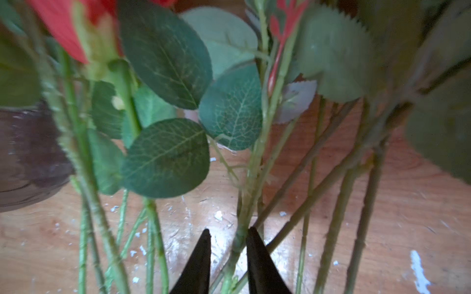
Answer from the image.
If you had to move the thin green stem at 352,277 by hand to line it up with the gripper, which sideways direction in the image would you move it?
left
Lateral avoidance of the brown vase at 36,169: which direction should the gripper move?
right
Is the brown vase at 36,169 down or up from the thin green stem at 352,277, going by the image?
up
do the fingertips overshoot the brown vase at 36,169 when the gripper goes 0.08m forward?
yes
